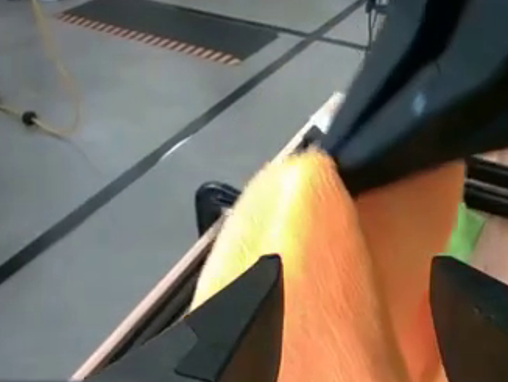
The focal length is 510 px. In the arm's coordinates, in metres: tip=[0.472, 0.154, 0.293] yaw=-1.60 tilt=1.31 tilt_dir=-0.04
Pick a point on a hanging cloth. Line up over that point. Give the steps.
Hanging cloth: pixel (340, 295)
Where the gripper would land: (352, 351)
Error right in the image ≈ -0.003 m
Error up in the image ≈ 0.013 m
Image right, in the arm's axes = (cos(yaw), sin(yaw)) = (cos(-1.60), sin(-1.60)) = (-0.029, -1.000)
Image up, in the arm's axes = (-sin(yaw), cos(yaw)) = (1.000, -0.029)
Move = error right × image right + error up × image up = -0.003 × (-0.029, -1.000) + 0.013 × (1.000, -0.029) = (0.013, 0.003) m
Target = tip + move = (0.472, 0.154) + (0.013, 0.003) = (0.485, 0.157) m
Distance to move = √(0.013² + 0.003²) = 0.013 m
Lined up before the move (within 0.02 m)? 0.013 < 0.02, so yes
